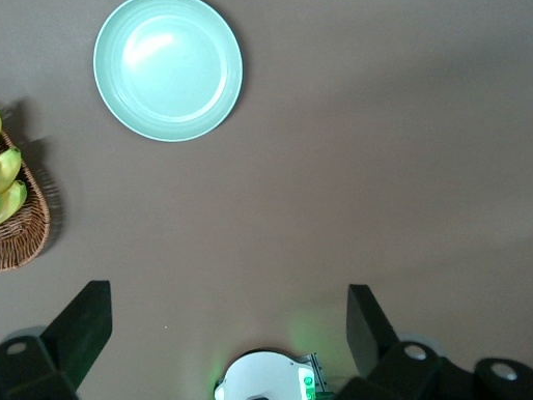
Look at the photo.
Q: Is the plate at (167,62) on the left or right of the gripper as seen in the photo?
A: left
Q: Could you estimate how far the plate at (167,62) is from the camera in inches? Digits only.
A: 21.8
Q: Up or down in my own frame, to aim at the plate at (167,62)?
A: up
